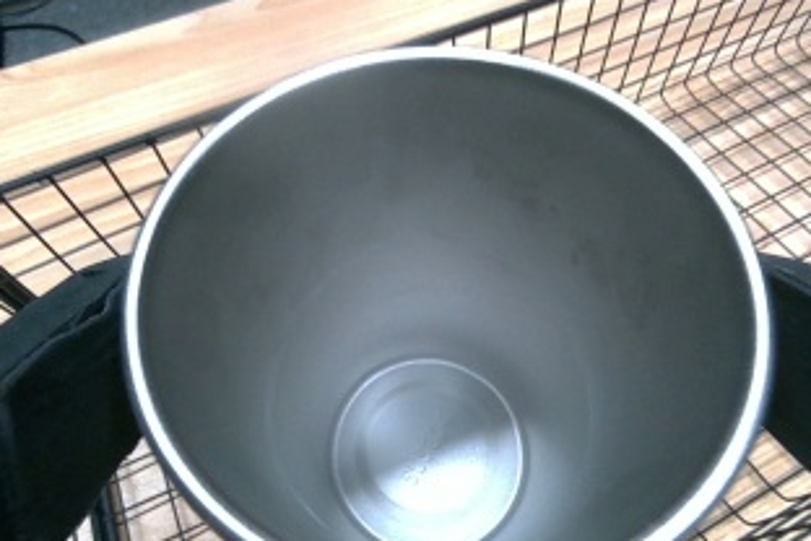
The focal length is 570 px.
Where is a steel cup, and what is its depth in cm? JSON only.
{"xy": [445, 303], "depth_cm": 15.3}
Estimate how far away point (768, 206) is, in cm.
21.4
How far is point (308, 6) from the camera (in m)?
0.300
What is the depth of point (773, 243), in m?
0.204
